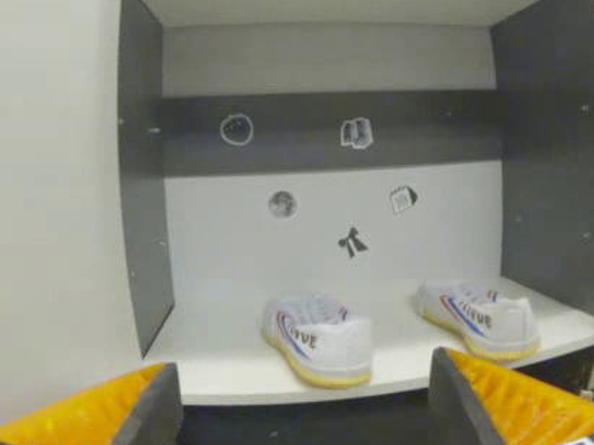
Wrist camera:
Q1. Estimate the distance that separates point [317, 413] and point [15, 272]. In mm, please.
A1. 582

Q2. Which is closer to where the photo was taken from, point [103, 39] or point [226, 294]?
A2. point [103, 39]

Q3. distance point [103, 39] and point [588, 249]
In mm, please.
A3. 583

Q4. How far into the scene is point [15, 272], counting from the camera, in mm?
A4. 208

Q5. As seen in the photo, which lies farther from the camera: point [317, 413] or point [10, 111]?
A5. point [317, 413]

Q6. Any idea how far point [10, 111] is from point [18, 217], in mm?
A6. 63

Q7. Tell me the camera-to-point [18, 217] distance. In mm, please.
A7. 213

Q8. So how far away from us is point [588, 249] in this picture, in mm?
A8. 491

